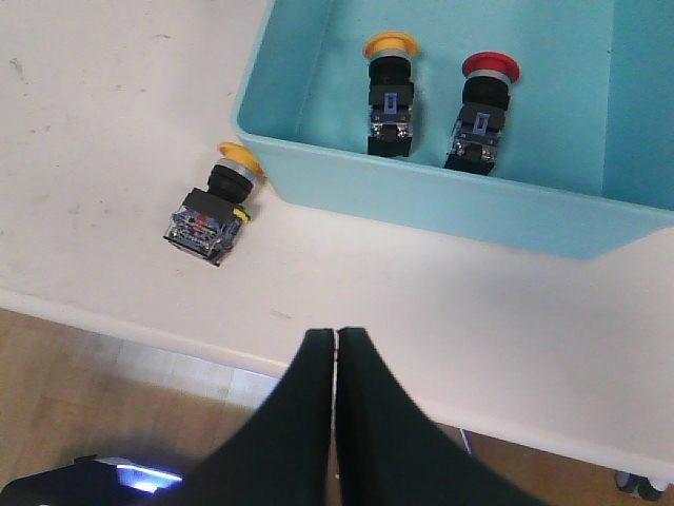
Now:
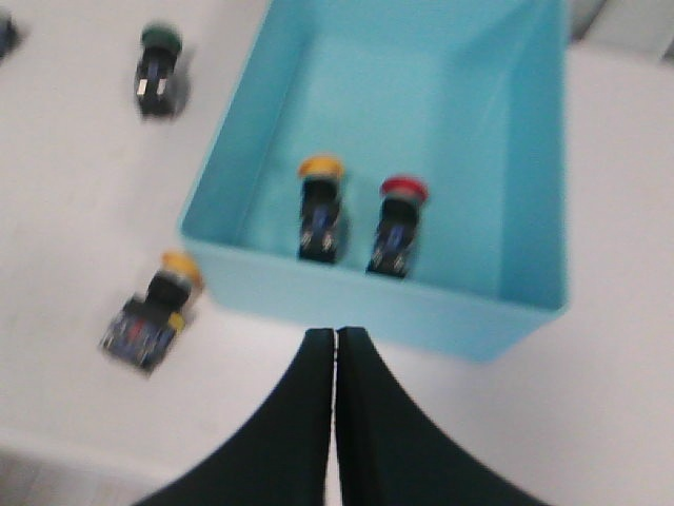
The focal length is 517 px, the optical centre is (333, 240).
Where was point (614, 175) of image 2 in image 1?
out of view
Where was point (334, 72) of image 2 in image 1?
out of view
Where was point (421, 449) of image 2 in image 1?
on the gripper
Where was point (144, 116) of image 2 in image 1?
out of view
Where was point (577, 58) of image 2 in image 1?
out of view
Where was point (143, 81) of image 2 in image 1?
out of view
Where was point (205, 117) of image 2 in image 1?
out of view
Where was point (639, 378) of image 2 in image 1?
out of view
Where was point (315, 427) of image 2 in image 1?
on the gripper
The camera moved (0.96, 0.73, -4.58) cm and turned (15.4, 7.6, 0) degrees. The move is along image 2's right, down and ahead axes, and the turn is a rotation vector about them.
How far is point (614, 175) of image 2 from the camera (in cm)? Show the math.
Match in image 1: out of view, so can't triangulate
Depth by eye ≈ 52.4 cm
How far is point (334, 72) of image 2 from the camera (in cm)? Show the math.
Match in image 1: out of view, so can't triangulate
Depth by eye ≈ 55.0 cm
